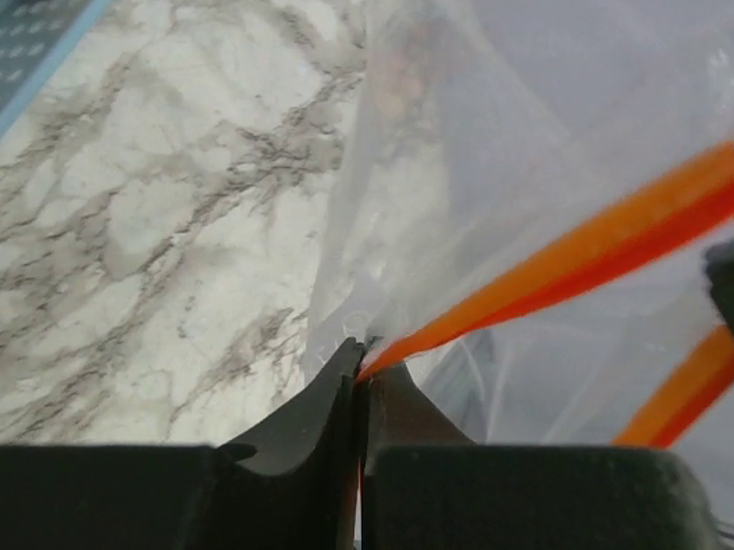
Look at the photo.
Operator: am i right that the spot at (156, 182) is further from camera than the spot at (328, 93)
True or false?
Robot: False
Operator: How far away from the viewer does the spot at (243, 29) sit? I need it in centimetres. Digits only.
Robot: 40.0
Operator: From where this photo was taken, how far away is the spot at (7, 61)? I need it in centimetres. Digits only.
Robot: 23.7
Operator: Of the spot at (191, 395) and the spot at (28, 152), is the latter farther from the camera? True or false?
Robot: False
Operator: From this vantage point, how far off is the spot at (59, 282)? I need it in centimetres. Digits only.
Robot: 31.5
